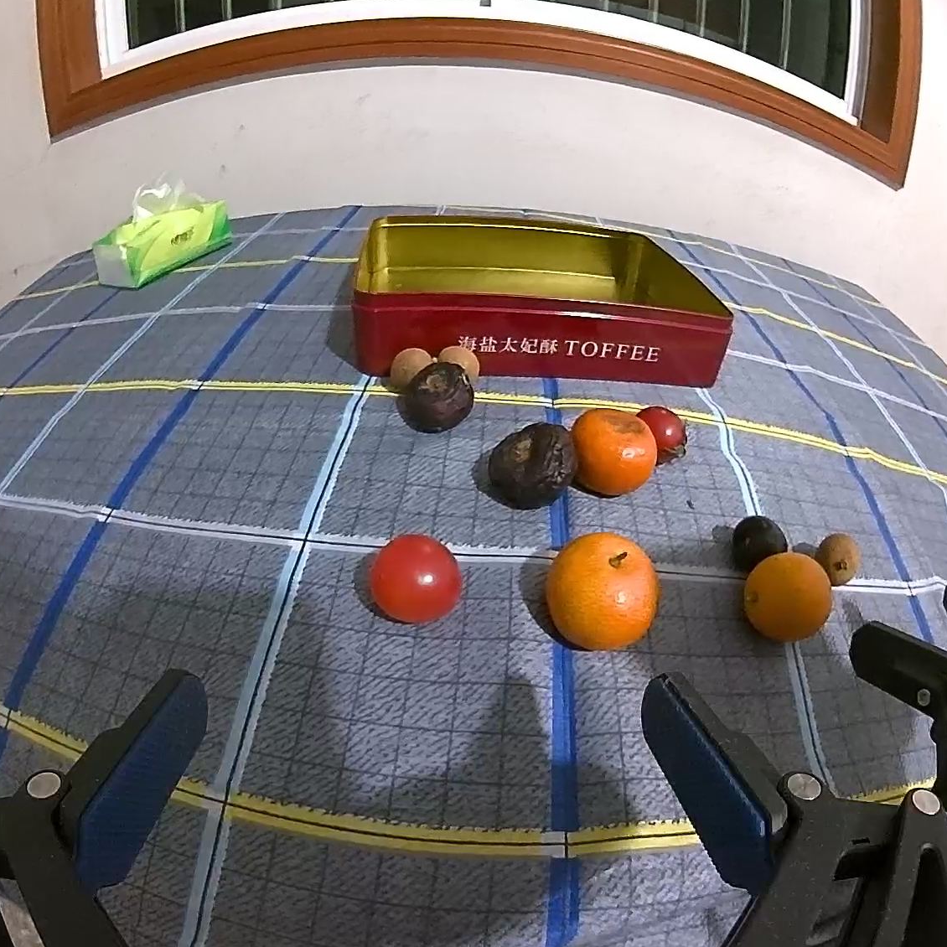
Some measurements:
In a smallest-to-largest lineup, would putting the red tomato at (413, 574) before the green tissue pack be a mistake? no
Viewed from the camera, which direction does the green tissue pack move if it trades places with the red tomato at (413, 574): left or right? right
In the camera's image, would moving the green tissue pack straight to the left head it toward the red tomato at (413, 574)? no
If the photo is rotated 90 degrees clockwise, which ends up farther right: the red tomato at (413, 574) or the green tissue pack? the green tissue pack
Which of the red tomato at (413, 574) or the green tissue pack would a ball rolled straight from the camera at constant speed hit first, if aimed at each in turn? the red tomato
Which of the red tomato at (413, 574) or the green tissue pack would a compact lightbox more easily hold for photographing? the red tomato
